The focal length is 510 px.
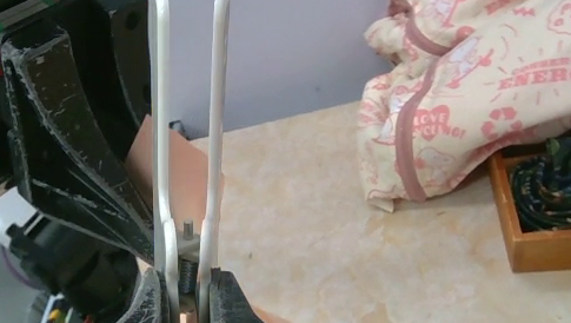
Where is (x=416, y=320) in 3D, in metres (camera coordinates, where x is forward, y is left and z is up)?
(0.446, -0.111, -0.137)

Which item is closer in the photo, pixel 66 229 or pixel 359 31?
pixel 66 229

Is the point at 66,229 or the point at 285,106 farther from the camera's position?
the point at 285,106

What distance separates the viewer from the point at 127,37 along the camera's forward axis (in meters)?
0.197

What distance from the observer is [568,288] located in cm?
43.6

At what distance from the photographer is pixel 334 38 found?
69.0cm

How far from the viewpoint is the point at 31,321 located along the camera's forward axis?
1.813 feet

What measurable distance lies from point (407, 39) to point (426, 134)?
142 millimetres

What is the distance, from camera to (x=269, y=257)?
1.767ft

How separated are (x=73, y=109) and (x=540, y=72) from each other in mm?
374

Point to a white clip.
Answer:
(160, 111)

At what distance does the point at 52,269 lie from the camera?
17.56 inches

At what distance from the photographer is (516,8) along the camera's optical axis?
0.483m

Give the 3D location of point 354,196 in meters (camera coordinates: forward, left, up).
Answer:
(0.571, -0.074, -0.039)

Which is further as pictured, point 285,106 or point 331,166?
point 285,106

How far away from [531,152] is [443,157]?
0.079 metres

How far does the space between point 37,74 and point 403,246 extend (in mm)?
408

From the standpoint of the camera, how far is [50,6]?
177 mm
